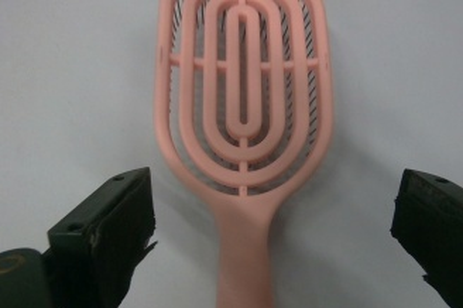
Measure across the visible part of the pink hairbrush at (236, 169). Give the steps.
Actual size ~ 5.6 cm
Edge pixels: (172, 169), (314, 169)
Size in pixels = 314 - 172 = 142 px
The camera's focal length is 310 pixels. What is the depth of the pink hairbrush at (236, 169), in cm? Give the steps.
Distance = focal length * actual size / size in pixels = 310 * 5.6 / 142 = 12.2 cm
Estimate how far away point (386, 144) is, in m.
0.16
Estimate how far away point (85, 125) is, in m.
0.15
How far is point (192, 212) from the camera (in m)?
0.15
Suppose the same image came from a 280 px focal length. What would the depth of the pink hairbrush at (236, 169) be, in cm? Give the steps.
Distance = focal length * actual size / size in pixels = 280 * 5.6 / 142 = 11.0 cm
